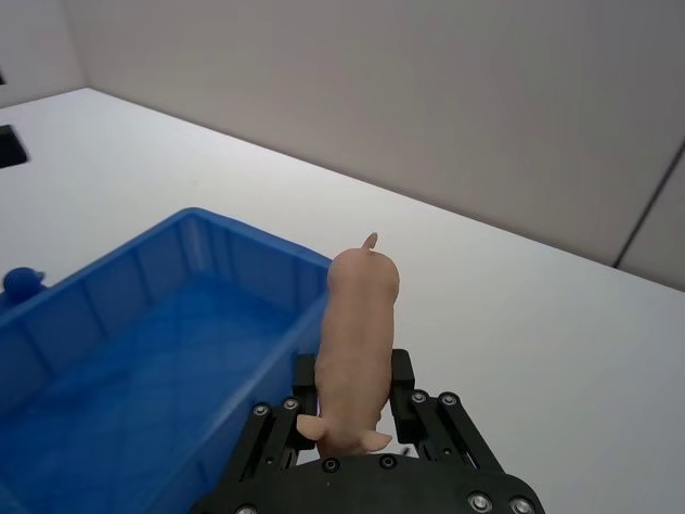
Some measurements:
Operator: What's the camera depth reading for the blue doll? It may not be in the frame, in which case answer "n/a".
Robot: 350 millimetres
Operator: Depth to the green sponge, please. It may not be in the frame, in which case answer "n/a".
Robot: n/a
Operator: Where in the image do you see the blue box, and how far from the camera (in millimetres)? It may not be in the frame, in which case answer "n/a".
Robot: (158, 269), 374 millimetres
